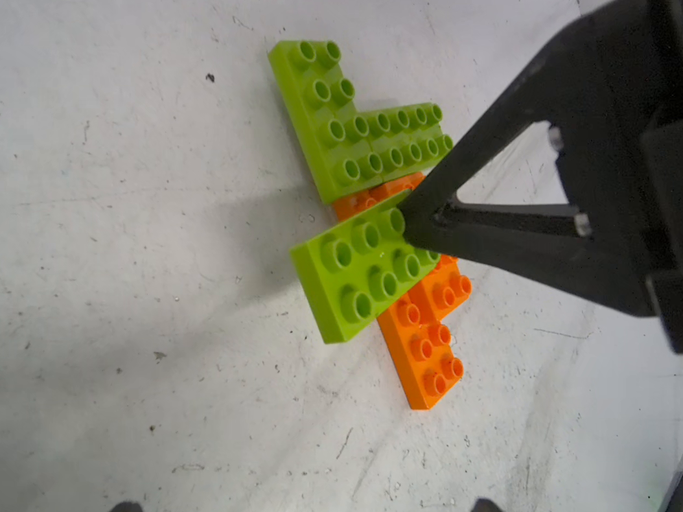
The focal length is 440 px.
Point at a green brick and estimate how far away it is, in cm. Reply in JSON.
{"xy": [358, 267], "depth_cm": 14.1}
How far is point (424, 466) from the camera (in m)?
0.20
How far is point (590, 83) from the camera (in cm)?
9.4
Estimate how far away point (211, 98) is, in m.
0.17
